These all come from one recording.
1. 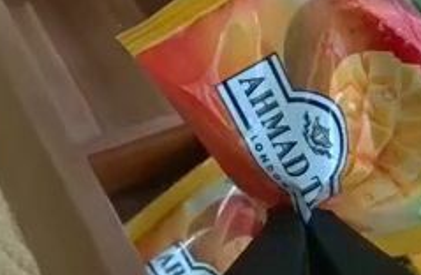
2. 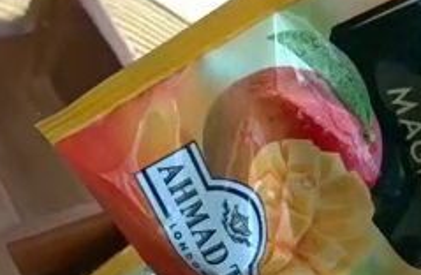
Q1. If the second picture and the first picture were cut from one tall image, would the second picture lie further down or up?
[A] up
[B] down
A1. A

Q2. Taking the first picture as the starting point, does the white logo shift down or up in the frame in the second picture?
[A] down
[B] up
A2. A

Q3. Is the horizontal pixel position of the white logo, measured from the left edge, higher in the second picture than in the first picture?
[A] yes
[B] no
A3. B

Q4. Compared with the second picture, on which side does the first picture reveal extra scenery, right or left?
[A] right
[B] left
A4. B

